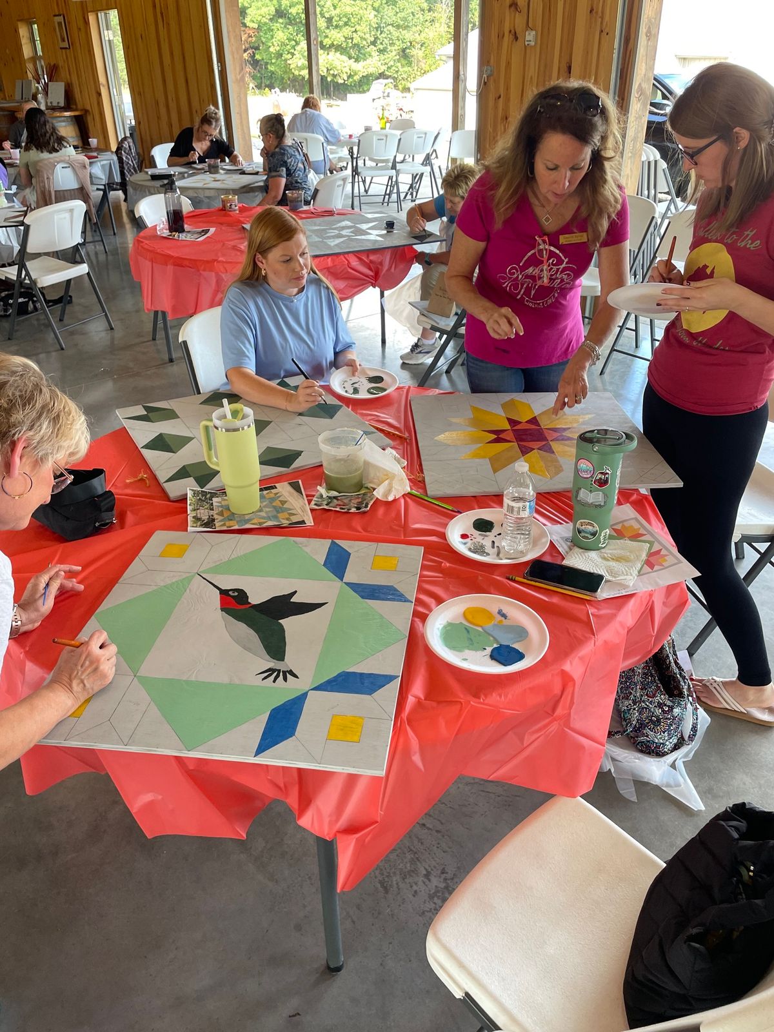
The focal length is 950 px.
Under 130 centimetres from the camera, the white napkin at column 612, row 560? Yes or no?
no

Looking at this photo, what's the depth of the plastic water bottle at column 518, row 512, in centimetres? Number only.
184.5

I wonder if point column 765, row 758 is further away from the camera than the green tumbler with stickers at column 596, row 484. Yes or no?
yes

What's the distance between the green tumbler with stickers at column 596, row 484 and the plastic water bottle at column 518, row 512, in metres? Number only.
0.158

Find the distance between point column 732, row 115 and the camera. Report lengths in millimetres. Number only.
2016

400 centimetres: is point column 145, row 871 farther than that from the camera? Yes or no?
no

